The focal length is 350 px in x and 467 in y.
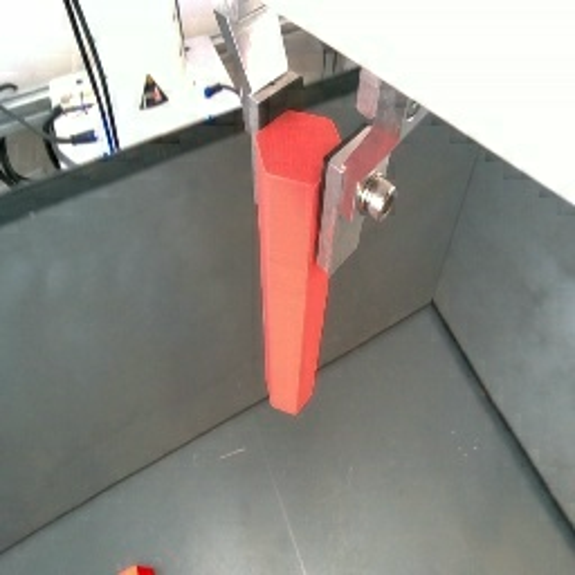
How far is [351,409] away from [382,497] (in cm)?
7.3

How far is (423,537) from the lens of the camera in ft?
1.120

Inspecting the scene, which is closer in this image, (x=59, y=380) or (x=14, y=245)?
(x=14, y=245)

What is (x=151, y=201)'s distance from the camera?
31.7 cm

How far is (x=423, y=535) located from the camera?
1.121ft

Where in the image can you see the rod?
[293,272]

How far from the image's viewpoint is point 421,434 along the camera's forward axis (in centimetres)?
38.3

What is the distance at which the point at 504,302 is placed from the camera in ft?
1.288

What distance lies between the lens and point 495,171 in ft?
1.343

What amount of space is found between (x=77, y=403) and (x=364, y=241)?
0.317m

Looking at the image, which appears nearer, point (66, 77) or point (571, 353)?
point (571, 353)

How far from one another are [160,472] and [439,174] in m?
0.400

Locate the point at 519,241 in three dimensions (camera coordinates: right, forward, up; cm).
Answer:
(26.6, 38.7, 4.1)

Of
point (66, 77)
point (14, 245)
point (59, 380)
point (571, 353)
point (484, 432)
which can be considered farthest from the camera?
point (66, 77)

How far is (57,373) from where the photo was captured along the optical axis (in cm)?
31.5

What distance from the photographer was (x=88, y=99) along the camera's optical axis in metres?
0.514

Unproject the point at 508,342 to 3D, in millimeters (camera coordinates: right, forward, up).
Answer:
(253, 386, -44)

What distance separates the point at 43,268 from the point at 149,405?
0.133 m
